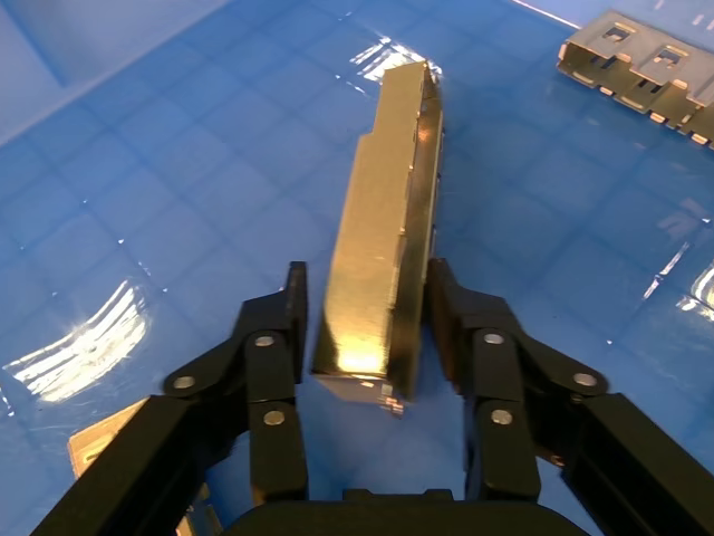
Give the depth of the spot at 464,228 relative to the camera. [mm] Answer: 196 millimeters
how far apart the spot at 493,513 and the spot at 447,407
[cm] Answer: 9.5 centimeters
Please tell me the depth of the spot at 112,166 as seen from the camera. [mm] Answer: 227 millimeters
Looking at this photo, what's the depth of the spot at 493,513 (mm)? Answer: 69 millimeters
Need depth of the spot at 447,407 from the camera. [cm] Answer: 16.3 centimeters
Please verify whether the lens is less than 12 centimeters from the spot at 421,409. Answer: no
